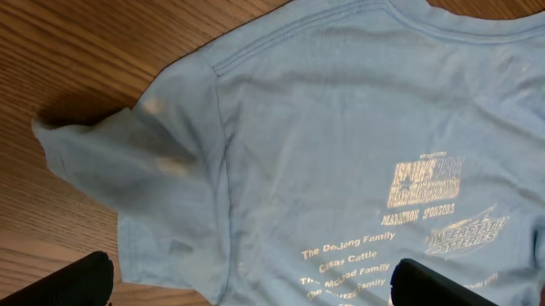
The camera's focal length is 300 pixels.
The off-center distance of the sleeve from the gripper centerline is 87 mm to the left.
Measured along the approach axis, the fingertips are short of the light blue cotton T-shirt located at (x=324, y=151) by 177 mm.
Relative to the gripper, the light blue cotton T-shirt is on the right.
Along the gripper's pointing direction, the sleeve lies ahead of the fingertips by 138 mm.
